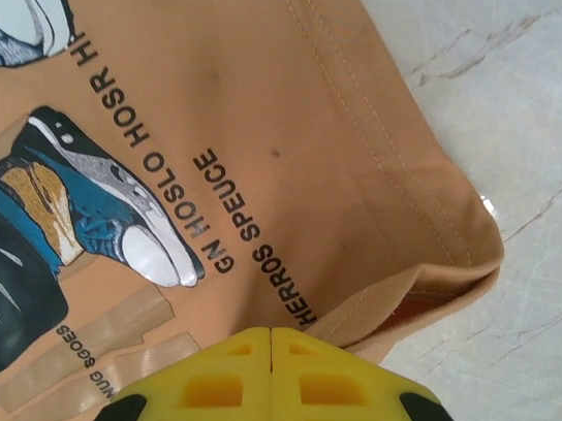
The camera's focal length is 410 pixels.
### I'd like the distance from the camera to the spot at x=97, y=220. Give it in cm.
Maybe 14.5 centimetres.

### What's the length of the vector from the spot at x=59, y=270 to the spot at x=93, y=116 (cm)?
6.3 centimetres

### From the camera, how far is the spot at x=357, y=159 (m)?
Around 0.136 metres.

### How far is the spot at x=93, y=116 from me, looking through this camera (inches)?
Somewhere near 5.3 inches.

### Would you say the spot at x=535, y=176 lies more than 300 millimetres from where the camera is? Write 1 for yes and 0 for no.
0

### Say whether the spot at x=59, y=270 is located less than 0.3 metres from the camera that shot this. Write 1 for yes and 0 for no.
1

